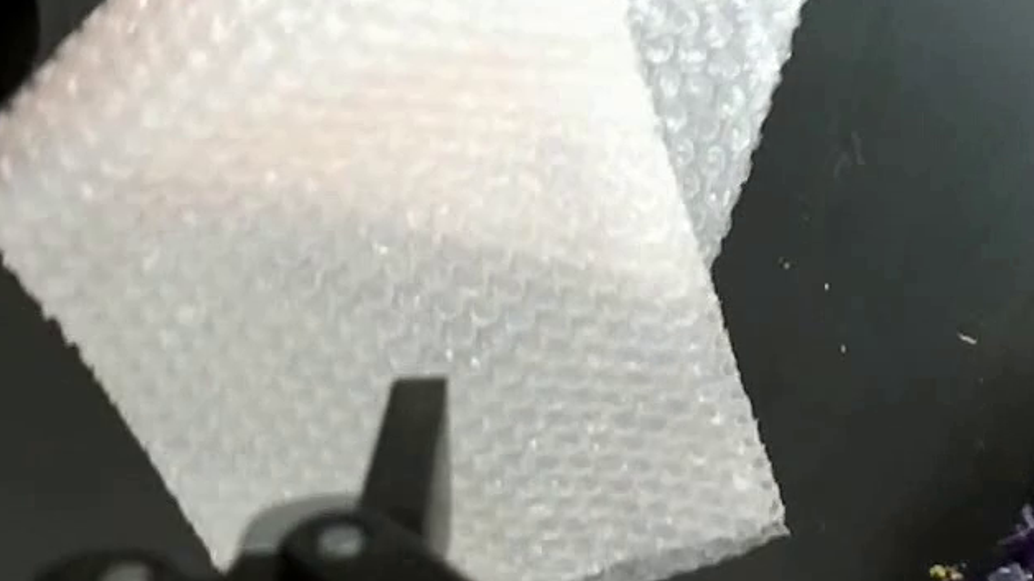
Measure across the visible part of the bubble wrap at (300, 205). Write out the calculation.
True size ≈ 21.6 cm
Endpoints: (31, 291), (649, 95)
Apparent size = sqrt((649 - 31)^2 + (291 - 95)^2) = 648 px
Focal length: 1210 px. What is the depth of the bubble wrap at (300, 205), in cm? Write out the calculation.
Distance from the camera = focal length * true size / apparent size = 1210 * 21.6 / 648 = 40.3 cm
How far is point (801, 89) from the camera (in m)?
0.413
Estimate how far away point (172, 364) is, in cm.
42.6
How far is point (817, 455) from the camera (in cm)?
46.7
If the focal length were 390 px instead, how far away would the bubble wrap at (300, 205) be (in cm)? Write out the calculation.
Distance from the camera = focal length * true size / apparent size = 390 * 21.6 / 648 = 13.0 cm
